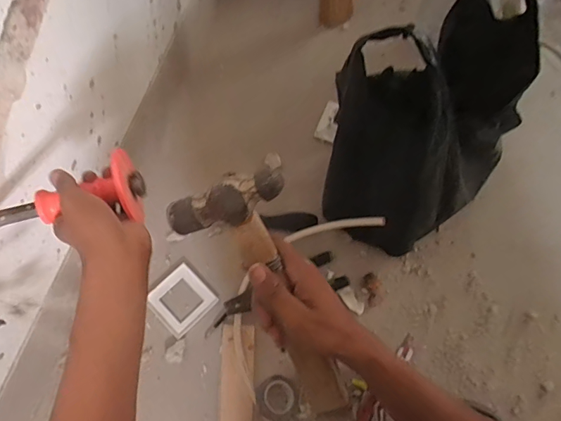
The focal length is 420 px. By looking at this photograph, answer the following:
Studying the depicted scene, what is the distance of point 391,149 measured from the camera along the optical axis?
1.737ft

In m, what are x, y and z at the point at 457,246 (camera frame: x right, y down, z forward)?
(0.293, 0.061, 0.716)

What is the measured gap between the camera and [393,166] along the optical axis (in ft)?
1.80

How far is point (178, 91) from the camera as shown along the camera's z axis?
32.03 inches

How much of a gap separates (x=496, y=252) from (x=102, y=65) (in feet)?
2.16

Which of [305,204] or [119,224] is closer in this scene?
[119,224]

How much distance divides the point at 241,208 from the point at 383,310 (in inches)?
15.50

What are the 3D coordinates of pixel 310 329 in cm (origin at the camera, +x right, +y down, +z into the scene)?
(2.7, 10.8, 37.9)

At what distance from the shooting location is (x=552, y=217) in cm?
65.4

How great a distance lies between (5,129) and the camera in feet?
1.38

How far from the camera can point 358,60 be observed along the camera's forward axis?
45.9cm

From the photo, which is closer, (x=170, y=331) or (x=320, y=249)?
(x=170, y=331)

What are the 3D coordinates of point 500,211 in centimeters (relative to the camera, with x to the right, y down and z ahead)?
(35.8, 0.4, 71.3)

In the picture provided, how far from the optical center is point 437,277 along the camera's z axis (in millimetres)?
697

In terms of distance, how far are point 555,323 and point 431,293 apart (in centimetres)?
18.0

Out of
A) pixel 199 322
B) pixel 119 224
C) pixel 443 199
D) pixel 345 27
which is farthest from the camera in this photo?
pixel 345 27

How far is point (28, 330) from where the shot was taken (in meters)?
0.54

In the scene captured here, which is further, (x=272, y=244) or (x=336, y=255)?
(x=336, y=255)

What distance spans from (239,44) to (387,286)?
54.1 centimetres

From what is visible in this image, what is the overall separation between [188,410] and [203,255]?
0.24 meters

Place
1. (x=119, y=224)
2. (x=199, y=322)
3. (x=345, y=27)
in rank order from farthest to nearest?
(x=345, y=27), (x=199, y=322), (x=119, y=224)

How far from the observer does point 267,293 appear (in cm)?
37.7

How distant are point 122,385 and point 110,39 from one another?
1.484 ft
